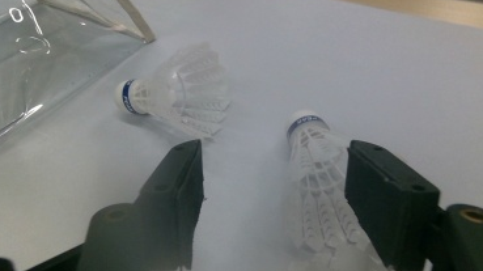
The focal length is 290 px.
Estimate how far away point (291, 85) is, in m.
0.228
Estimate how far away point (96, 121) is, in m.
0.216
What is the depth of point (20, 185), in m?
0.183
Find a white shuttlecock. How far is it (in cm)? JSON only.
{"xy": [183, 97], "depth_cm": 21.6}
